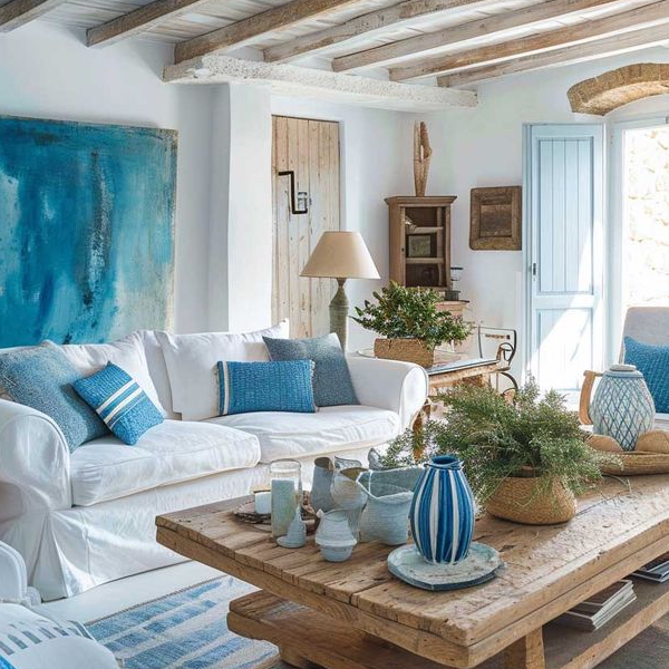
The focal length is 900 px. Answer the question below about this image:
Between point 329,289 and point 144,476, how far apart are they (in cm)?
389

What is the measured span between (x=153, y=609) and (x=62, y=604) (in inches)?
12.8

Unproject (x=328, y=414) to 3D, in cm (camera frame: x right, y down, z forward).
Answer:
(-3, 38, 427)

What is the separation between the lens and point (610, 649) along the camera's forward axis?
2.28 meters

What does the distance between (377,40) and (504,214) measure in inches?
73.4

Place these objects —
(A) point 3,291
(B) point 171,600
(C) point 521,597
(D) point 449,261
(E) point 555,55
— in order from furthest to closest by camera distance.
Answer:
(D) point 449,261
(E) point 555,55
(A) point 3,291
(B) point 171,600
(C) point 521,597

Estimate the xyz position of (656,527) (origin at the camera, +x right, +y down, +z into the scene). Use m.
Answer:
(0.85, 0.51, 2.38)

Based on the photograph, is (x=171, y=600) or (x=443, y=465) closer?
(x=443, y=465)

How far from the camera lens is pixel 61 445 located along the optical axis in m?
3.14

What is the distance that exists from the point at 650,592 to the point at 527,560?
0.61 meters

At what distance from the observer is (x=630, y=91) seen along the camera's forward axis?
620cm

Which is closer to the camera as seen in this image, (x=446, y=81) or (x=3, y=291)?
(x=3, y=291)

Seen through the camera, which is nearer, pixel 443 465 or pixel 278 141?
pixel 443 465

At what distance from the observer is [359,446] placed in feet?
13.8

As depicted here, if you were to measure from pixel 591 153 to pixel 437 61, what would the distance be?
4.18 feet

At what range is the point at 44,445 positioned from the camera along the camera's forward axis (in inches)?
122

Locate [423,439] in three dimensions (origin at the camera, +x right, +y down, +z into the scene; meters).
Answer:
(0.25, 0.30, 2.58)

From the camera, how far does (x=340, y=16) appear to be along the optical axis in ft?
16.8

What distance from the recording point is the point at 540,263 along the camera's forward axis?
6504 mm

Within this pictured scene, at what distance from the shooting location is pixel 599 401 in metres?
3.12

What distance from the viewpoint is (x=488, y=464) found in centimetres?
241

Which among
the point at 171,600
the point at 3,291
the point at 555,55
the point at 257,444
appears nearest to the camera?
the point at 171,600

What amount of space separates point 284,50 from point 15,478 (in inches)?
138
